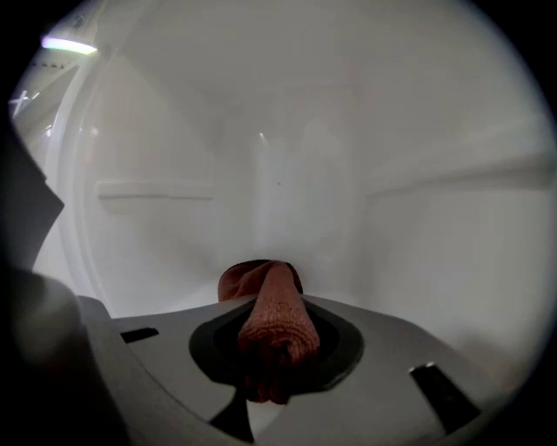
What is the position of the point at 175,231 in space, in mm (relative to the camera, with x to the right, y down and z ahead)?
(-127, 10, 135)

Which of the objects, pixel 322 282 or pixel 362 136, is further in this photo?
pixel 322 282

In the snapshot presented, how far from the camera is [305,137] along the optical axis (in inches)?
5.45

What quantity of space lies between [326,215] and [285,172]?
2.75 inches

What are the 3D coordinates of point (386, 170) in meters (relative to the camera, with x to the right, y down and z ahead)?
(0.109, -0.054, 0.107)

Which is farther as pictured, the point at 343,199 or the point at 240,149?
the point at 240,149

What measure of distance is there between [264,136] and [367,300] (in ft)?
0.797

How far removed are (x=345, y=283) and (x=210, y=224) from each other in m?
0.200

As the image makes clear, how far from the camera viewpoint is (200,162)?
15.8 centimetres

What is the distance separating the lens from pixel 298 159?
5.73 inches

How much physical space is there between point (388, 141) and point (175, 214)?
25.4 cm

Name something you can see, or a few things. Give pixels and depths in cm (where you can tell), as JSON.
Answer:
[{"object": "cabinet", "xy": [287, 174], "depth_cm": 15.2}, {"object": "reddish-brown cloth", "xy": [274, 321]}]

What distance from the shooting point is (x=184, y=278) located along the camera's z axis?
0.144m

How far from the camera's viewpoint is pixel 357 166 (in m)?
0.122

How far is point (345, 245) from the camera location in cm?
13.8

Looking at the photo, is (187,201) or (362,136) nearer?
(362,136)

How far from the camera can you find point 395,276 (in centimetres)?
11.2

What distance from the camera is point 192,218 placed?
157mm
